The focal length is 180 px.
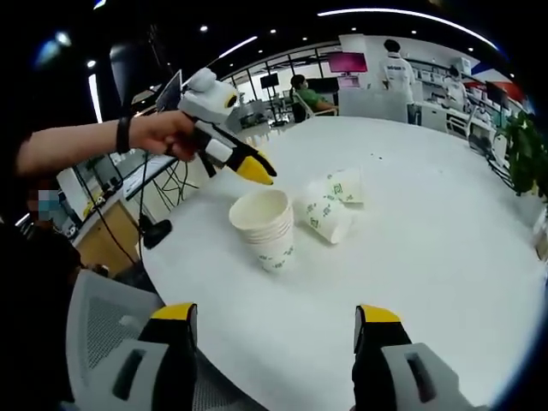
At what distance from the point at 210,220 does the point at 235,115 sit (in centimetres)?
481.7

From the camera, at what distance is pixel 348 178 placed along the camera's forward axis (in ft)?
0.973

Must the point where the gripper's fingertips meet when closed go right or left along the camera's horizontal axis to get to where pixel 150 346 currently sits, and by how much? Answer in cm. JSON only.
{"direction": "left", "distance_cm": 6.6}

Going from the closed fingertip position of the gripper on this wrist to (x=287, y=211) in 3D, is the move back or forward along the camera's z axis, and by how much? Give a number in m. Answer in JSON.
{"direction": "forward", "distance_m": 0.071}

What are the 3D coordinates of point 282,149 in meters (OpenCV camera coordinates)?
(0.032, -0.260, 0.647)

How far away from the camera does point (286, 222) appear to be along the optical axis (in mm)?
203

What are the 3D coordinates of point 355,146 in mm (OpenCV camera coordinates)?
(276, -242, 534)

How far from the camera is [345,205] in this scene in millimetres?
333

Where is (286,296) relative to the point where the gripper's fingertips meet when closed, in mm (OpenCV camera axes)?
(5, 52, 100)

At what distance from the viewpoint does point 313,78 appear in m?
3.673

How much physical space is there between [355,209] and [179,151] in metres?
0.322

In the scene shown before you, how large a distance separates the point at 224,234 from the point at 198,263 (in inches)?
3.22

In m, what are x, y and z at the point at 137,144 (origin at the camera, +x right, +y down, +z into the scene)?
(-0.215, -0.116, 0.204)

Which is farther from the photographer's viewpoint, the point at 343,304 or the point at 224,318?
the point at 224,318

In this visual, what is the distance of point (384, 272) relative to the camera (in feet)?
0.692

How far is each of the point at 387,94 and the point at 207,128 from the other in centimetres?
104.8

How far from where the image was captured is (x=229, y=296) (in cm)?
24.7

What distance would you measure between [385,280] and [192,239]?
1.243 feet

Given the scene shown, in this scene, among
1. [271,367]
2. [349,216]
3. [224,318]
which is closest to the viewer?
[271,367]

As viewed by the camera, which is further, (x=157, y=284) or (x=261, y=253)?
(x=157, y=284)

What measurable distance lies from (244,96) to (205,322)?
19.627 feet

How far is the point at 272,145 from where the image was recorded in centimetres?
71.4

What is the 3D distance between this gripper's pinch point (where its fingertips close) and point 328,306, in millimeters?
110

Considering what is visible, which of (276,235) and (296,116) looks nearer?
(276,235)

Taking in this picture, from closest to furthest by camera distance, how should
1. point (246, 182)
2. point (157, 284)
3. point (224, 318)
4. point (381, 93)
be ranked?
point (224, 318)
point (157, 284)
point (246, 182)
point (381, 93)

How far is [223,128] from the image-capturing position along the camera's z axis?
10.47 inches

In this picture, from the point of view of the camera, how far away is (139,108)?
3.619m
